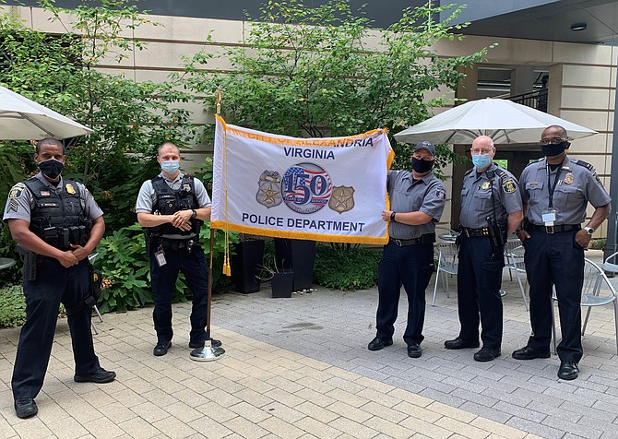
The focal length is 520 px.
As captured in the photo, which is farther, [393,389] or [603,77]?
[603,77]

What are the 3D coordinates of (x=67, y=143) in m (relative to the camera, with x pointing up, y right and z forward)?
(1.24, -3.93, 8.46)

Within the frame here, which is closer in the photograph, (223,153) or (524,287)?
(223,153)

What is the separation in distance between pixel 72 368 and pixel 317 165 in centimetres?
306

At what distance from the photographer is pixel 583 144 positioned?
40.1 feet

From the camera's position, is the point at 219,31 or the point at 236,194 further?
the point at 219,31

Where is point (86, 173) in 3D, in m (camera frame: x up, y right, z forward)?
(0.70, -3.42, 7.96)

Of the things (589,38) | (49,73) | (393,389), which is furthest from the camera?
(589,38)

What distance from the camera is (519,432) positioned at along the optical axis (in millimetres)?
3574

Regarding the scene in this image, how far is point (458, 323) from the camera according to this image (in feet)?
20.8

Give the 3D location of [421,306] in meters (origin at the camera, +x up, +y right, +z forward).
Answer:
(-0.86, 1.11, 5.12)

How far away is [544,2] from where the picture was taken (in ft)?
30.7

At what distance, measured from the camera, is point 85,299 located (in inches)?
168

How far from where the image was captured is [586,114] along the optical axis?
1220 cm

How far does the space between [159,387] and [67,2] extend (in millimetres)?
7224

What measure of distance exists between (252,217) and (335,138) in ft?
3.85

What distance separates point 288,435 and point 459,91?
10478 millimetres

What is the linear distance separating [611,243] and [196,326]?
764 cm

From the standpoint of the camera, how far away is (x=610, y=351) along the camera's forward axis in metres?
5.29

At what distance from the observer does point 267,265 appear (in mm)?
8258

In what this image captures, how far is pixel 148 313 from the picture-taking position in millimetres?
6766

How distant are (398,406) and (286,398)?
881mm

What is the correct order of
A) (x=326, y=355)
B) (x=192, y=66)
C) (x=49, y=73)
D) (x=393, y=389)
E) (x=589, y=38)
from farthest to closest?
(x=589, y=38) → (x=192, y=66) → (x=49, y=73) → (x=326, y=355) → (x=393, y=389)
